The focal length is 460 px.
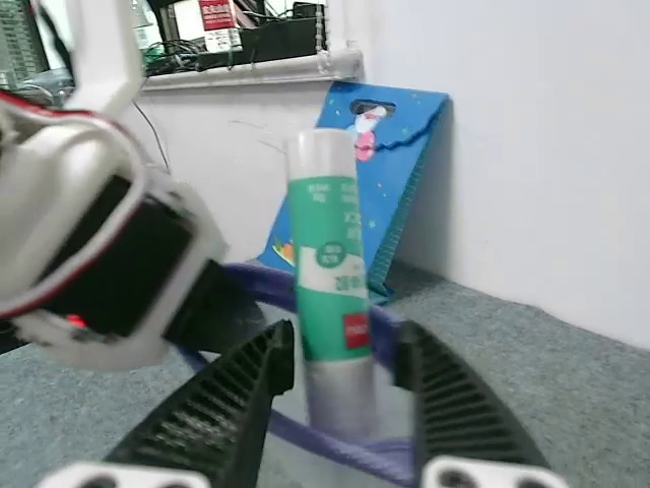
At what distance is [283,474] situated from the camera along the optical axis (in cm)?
32.8

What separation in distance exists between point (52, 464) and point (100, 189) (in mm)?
340

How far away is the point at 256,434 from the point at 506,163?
0.427 m

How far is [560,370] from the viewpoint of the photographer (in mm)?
400

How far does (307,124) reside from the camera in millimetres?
685

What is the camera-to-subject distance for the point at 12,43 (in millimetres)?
1927

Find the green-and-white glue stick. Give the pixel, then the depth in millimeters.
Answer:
(329, 285), 119 millimeters

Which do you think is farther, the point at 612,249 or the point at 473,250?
the point at 473,250

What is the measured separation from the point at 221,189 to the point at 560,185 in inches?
27.48

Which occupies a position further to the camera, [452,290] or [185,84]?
[185,84]

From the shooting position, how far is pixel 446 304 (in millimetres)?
520

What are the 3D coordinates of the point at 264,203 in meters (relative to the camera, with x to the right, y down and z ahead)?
(-0.130, -0.076, 0.850)

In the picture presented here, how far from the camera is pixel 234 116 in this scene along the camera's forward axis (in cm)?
83.8

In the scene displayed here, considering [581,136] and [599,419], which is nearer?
[599,419]

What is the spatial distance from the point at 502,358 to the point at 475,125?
23.3 centimetres

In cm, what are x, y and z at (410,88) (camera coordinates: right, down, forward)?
(8.7, -17.8, 52.5)

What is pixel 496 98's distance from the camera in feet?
1.465

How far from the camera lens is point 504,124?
1.470 feet
